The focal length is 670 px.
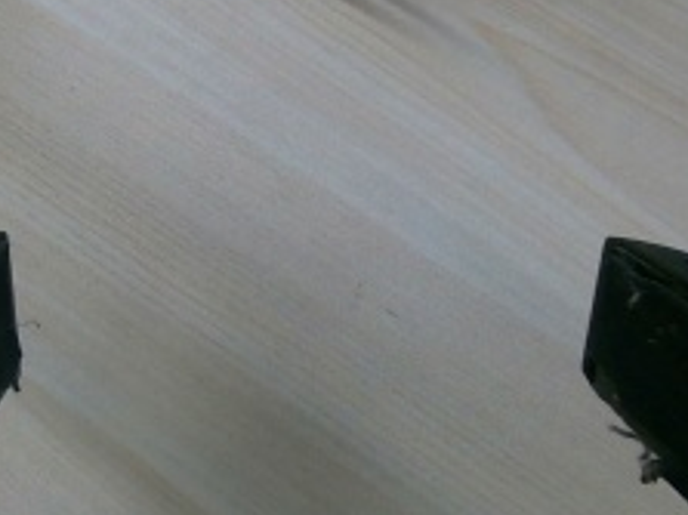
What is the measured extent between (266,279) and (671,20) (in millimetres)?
147

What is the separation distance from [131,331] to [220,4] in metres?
0.096

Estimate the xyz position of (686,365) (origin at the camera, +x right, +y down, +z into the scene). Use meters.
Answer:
(0.038, 0.012, 0.083)

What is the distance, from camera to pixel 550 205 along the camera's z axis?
0.619ft

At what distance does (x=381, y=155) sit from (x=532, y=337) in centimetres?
6.0

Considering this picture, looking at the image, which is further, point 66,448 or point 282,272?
point 282,272

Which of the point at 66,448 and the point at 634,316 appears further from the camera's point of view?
the point at 66,448

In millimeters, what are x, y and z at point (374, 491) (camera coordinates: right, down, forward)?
(6, 54, 160)

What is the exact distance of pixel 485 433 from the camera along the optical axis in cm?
16.9

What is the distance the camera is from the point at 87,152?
0.166 meters

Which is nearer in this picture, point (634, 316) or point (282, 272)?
point (634, 316)

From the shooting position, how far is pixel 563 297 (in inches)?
7.19

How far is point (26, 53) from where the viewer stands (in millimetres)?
169

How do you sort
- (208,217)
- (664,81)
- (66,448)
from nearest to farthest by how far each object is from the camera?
1. (66,448)
2. (208,217)
3. (664,81)

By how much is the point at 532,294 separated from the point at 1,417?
0.436 ft

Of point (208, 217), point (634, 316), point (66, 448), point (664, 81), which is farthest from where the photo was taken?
point (664, 81)

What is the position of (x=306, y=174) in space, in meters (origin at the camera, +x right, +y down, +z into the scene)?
(-0.010, -0.022, 0.177)

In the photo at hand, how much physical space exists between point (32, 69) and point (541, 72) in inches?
5.62

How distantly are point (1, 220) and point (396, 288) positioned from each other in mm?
101

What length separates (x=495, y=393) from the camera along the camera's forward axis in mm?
172

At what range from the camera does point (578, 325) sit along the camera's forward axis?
0.595ft

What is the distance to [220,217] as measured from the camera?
16.9cm

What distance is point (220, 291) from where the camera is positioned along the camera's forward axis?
0.164 meters
